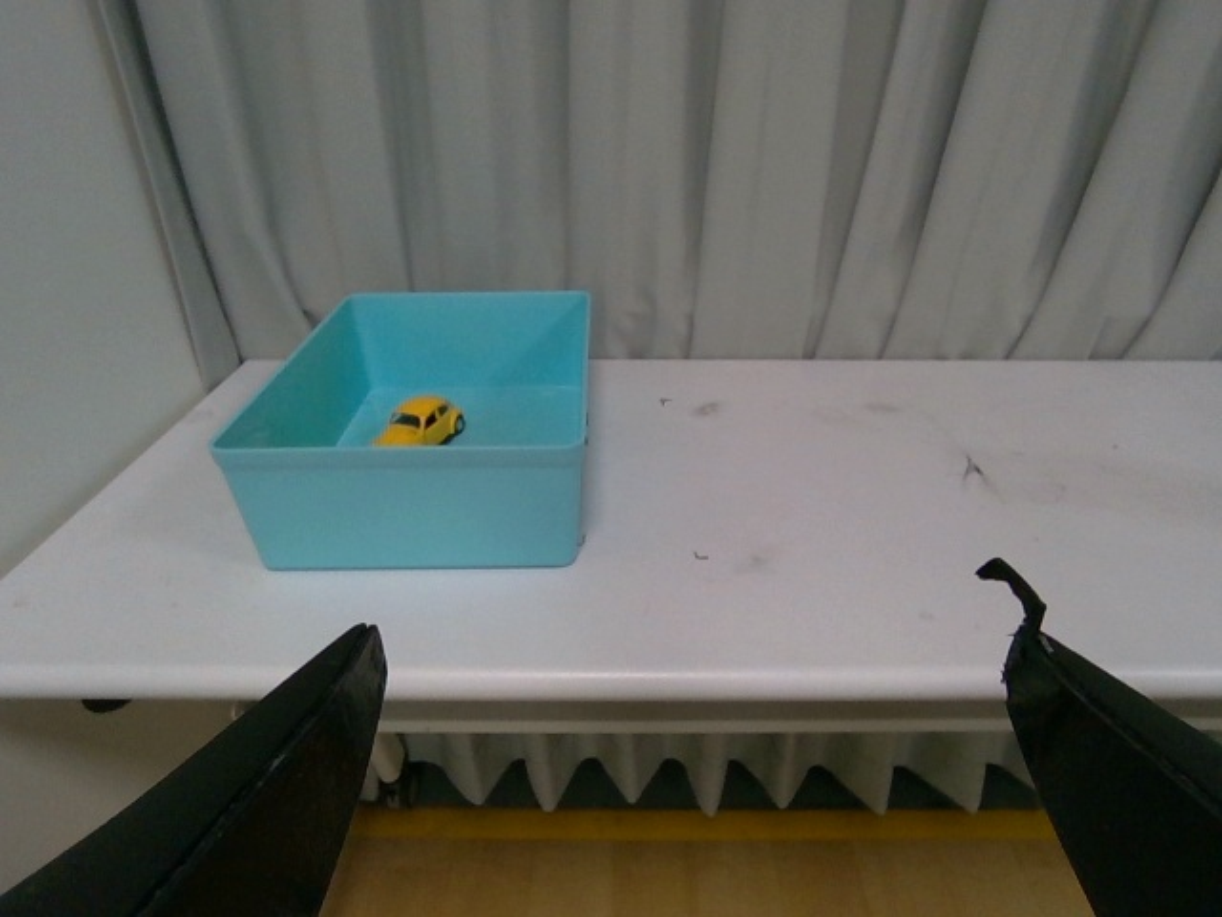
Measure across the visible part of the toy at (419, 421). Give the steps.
Real size ≈ 6.5 cm
Edge pixels: (390, 421), (464, 421)
Size in the image = 464 - 390 = 74 px
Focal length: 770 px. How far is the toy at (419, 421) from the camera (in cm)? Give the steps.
Distance = focal length * real size / size in the image = 770 * 6.5 / 74 = 67.6 cm
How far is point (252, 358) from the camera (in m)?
0.78
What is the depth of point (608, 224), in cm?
70.3
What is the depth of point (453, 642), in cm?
45.7
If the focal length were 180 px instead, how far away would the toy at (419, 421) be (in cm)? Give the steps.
Distance = focal length * real size / size in the image = 180 * 6.5 / 74 = 15.8 cm
